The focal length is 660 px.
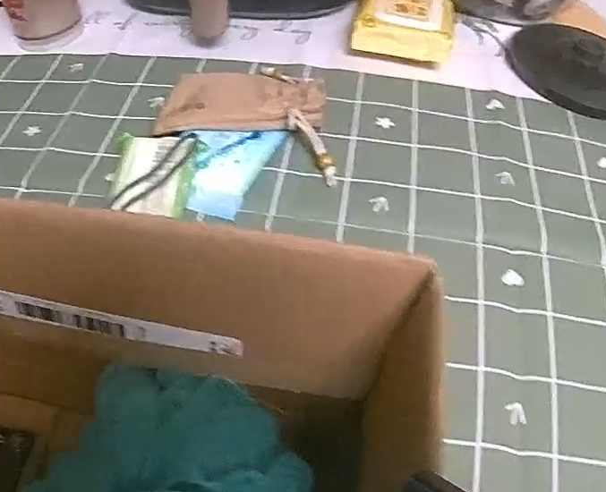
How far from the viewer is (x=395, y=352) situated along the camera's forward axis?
0.790 ft

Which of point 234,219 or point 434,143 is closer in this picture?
point 234,219

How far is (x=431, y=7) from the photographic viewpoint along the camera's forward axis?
24.34 inches

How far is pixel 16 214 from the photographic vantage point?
0.781ft

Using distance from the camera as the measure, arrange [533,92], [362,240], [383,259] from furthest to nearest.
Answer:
[533,92] > [362,240] > [383,259]

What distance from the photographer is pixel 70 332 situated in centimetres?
27.8

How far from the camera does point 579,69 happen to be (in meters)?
0.60

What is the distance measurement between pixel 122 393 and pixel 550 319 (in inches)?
11.07

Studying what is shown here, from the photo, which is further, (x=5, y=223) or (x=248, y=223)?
(x=248, y=223)

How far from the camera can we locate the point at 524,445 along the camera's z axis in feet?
1.17

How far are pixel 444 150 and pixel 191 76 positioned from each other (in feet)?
0.73

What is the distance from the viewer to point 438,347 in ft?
0.65

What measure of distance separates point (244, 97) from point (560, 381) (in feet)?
1.03

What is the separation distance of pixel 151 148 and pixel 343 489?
11.58 inches

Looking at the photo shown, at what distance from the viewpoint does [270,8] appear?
641 mm

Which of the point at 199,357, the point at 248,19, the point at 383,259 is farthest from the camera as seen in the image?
the point at 248,19

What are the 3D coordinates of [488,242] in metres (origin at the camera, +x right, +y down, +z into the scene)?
(0.129, -0.004, 0.458)

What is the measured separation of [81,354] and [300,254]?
123mm

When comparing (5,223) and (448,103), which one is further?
(448,103)

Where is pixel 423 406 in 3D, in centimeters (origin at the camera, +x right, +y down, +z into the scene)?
(3.6, 4.6, 19.1)

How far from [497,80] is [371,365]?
0.42 m

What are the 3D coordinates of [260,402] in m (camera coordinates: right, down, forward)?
(-0.018, 0.067, 0.285)

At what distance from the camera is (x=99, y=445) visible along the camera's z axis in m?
0.24
